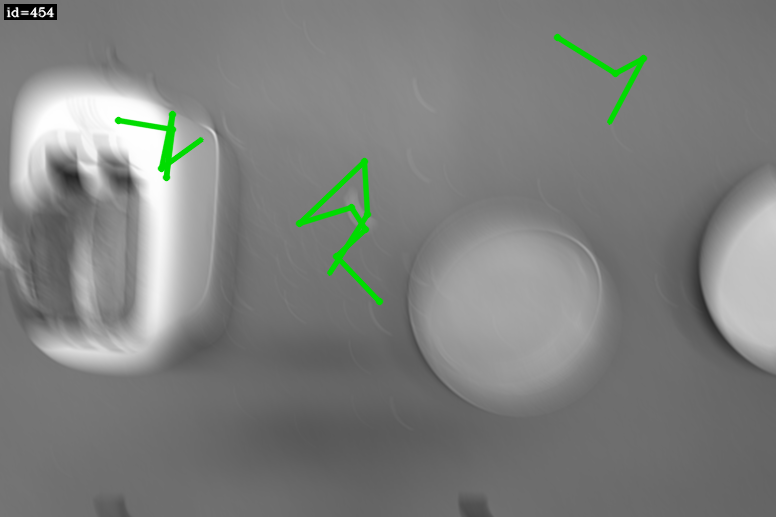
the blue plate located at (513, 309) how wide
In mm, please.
It measures about 200 mm.
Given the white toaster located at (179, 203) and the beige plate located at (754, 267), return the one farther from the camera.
Farther: the beige plate
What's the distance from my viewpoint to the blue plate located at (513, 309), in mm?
It's roughly 594 mm from the lens.
